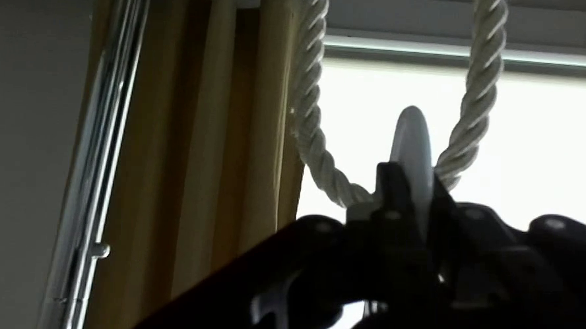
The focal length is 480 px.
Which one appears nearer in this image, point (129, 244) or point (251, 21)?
point (129, 244)

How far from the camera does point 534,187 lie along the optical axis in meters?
1.278

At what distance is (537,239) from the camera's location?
0.116 meters

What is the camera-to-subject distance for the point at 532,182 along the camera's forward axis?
1.282 meters

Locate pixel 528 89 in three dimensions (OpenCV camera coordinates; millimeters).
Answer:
(668, -213, 1336)

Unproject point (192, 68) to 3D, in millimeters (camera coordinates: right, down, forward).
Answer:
(-241, -230, 1166)

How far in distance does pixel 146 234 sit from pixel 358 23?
78.8cm

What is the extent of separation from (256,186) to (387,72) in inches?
20.93

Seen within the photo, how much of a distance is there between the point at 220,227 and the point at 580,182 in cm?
95.8

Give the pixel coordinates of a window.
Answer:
(568,147)

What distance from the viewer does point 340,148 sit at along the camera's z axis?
50.83 inches

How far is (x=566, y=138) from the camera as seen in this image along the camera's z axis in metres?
1.303

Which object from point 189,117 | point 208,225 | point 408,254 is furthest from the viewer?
point 189,117

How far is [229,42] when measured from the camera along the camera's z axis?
3.639 ft

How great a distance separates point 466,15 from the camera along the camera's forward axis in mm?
1343

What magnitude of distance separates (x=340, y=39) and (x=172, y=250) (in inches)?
27.29

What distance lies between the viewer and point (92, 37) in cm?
119.7

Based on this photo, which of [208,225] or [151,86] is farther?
[151,86]
